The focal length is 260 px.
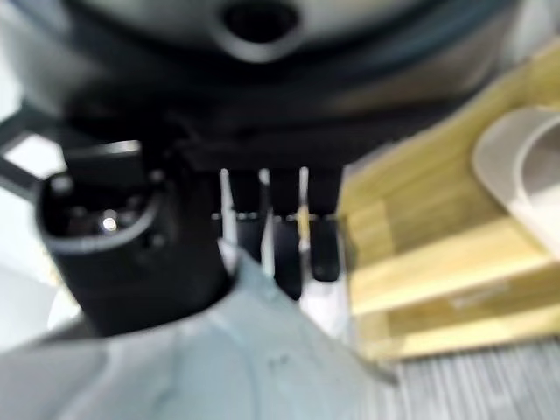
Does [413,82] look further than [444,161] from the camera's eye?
No

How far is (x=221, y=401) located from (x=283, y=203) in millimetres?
91

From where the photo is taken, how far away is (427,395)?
502 millimetres

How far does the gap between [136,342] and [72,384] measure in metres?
0.013

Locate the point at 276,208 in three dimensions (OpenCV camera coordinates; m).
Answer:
(0.000, -0.007, 0.138)

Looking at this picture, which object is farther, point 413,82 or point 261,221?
point 261,221

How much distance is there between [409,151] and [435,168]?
5.2 cm

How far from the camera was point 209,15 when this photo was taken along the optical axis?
38mm

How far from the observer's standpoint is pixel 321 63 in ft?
0.146

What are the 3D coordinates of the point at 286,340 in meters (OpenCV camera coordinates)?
(0.003, 0.038, 0.083)

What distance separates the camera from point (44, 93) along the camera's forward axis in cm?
4.7

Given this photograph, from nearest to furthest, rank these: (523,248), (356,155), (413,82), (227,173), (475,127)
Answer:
(413,82) → (356,155) → (227,173) → (523,248) → (475,127)

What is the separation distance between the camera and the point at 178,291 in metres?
0.063

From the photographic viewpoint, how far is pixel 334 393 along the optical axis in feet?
0.308

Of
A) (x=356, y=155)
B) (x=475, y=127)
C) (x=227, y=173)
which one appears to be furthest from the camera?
(x=475, y=127)

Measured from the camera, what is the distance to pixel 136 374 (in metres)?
0.056

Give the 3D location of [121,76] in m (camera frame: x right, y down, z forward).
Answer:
(-0.026, -0.024, 0.044)

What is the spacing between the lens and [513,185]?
0.952 ft

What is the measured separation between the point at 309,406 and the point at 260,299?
36 mm

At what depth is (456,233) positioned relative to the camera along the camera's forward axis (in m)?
0.356

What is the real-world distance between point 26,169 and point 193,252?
0.340 meters

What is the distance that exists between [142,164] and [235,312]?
0.154ft

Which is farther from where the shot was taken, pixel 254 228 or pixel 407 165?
pixel 407 165
